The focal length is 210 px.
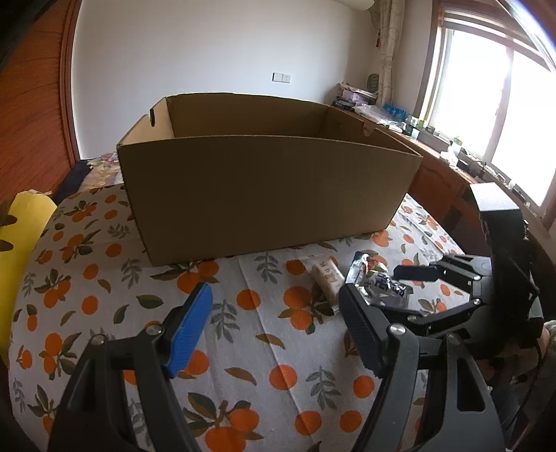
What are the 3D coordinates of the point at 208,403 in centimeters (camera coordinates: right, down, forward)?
(-4.7, 11.9, 10.5)

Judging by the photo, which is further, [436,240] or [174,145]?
[436,240]

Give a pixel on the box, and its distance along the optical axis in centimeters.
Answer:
(264, 195), 16.6 centimeters

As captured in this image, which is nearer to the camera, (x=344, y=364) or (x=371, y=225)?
(x=344, y=364)

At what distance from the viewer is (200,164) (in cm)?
12.8

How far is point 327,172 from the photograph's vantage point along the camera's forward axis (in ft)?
0.559

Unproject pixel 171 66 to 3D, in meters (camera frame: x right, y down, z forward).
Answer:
(-0.853, -1.328, 1.189)

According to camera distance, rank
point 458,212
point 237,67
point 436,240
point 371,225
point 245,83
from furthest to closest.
point 245,83 → point 237,67 → point 458,212 → point 436,240 → point 371,225

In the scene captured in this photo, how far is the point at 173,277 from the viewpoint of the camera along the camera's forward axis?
0.177 meters

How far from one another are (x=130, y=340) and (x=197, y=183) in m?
0.107

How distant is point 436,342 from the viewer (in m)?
0.061

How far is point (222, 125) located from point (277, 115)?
9.8 cm

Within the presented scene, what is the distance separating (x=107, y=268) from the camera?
0.539ft

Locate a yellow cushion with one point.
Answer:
[21,250]

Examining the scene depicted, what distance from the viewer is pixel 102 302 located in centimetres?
13.8

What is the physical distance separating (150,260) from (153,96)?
185.1 centimetres

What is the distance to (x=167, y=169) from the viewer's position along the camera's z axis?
0.399ft

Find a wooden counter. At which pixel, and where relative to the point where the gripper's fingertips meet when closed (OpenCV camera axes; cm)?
[441, 174], offset (103.3, -38.6, 87.4)

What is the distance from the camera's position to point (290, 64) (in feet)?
4.939

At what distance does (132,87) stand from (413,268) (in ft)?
6.752
